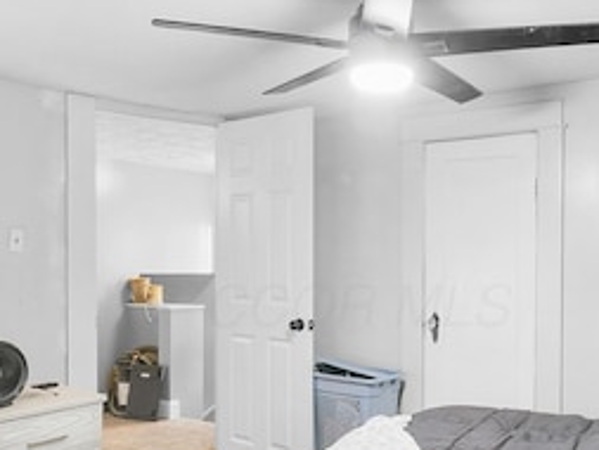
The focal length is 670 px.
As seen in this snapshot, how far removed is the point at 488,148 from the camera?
388 centimetres

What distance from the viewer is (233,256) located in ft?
14.2

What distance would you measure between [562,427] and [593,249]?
1.54m

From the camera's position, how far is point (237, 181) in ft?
14.3

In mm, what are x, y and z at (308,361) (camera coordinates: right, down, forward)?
(65, 805, 3848)

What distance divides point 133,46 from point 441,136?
1.80 metres

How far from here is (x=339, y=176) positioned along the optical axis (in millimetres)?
4501

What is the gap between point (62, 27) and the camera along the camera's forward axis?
10.1 feet

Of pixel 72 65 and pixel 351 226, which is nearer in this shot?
pixel 72 65

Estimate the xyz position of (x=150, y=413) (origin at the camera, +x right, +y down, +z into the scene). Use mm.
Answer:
(-1245, 1613, 5650)

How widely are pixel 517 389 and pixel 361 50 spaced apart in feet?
7.47

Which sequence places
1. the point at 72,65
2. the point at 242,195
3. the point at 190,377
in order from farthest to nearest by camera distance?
the point at 190,377
the point at 242,195
the point at 72,65

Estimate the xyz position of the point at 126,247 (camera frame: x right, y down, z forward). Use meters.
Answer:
(-1.60, 0.25, 6.52)

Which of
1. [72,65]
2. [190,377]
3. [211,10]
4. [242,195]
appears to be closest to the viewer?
[211,10]

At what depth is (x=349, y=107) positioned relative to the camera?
14.3ft

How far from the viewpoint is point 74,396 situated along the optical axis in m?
3.28

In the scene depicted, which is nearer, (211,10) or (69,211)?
(211,10)

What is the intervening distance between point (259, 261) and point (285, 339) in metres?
0.52

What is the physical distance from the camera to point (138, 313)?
6394mm

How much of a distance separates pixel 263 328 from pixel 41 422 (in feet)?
4.71

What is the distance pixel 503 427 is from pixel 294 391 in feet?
5.89

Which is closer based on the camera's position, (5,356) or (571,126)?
(5,356)

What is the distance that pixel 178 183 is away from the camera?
275 inches
